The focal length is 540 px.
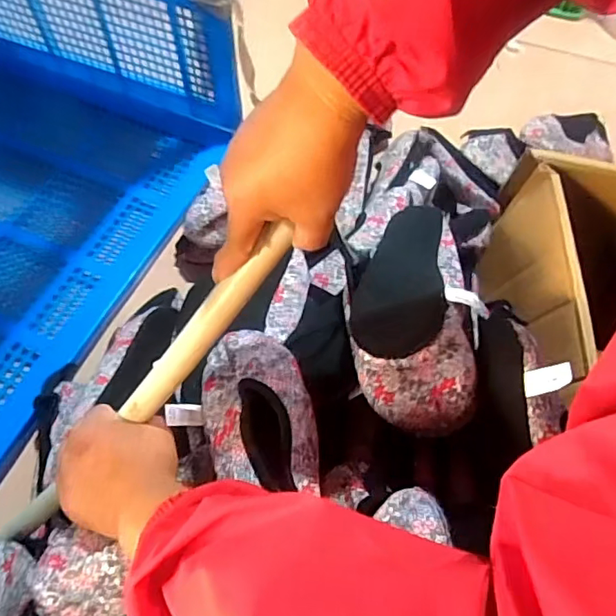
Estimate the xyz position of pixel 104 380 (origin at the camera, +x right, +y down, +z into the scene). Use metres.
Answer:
(-0.234, 0.084, 0.620)

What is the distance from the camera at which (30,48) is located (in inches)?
40.38

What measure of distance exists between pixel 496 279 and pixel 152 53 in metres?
0.680

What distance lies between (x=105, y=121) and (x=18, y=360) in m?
0.497

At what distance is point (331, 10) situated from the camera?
260mm

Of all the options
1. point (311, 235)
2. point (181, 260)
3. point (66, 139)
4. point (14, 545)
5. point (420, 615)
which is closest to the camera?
point (420, 615)

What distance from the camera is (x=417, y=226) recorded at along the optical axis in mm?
585

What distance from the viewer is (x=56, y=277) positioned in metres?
0.806

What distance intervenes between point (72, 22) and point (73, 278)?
46.7cm

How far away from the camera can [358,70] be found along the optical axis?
269mm

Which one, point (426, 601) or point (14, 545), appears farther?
point (14, 545)

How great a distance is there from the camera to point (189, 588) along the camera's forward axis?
0.323m

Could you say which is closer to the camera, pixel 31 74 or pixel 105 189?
pixel 105 189

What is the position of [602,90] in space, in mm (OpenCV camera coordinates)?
(582, -429, 1065)

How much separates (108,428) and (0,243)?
0.554 meters

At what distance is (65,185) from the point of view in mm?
919

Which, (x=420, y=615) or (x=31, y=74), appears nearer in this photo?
(x=420, y=615)

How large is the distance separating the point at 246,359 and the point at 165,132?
2.158 feet

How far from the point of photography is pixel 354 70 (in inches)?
10.57

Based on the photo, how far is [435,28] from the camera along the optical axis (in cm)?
25.3

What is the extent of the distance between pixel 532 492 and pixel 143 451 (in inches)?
11.66

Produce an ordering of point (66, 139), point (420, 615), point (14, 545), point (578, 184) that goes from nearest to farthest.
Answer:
point (420, 615) < point (14, 545) < point (578, 184) < point (66, 139)

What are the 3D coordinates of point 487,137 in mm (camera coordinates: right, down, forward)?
(281, -265, 841)
